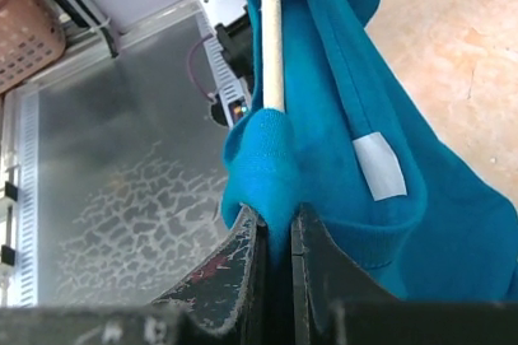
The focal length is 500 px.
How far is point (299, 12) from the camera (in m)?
0.165
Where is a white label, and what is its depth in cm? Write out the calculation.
Location: (379, 164)
Opposite edges: (369, 135), (391, 196)
Size in pixels = √((391 − 369)² + (196 − 135)²) = 65 px
Real size ≈ 2.2 cm
Distance from the camera = focal length × real size / size in pixels = 500 × 2.2 / 65 = 16.9 cm
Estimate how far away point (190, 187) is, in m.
0.724
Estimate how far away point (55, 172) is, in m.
0.827
